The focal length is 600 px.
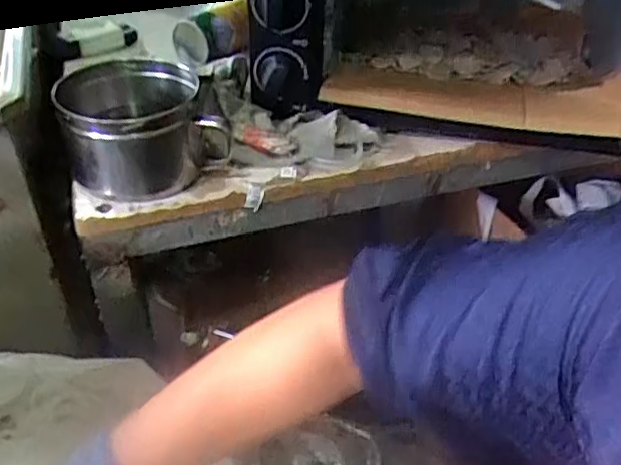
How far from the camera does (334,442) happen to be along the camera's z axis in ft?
2.32

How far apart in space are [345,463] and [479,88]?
1.568ft

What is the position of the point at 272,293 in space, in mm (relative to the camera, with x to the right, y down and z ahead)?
(-73, 118, 1172)

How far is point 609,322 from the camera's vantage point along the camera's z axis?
0.23 metres

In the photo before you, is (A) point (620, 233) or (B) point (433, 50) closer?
(A) point (620, 233)

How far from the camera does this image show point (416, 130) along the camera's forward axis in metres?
0.70

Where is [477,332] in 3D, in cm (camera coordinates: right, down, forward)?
(8.3, 5.0, 30.1)

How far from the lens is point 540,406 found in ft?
0.89

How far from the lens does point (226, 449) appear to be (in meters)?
0.42

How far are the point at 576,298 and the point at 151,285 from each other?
1170 millimetres

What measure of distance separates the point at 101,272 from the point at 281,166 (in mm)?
212

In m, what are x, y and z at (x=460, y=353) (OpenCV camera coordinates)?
(0.076, 0.061, 0.308)

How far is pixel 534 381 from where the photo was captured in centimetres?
26.8

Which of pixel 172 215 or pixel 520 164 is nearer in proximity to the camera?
pixel 172 215

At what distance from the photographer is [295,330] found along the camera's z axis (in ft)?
1.35

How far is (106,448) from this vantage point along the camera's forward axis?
1.321ft

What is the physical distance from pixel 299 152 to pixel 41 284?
302mm

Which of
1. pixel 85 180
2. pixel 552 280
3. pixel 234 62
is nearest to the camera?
pixel 552 280

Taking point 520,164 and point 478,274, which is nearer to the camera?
point 478,274

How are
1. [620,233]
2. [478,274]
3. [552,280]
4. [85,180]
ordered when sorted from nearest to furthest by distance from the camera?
[620,233]
[552,280]
[478,274]
[85,180]

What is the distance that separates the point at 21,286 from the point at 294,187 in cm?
29.7

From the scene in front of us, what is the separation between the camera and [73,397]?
64.9 cm

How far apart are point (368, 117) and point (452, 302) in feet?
1.32
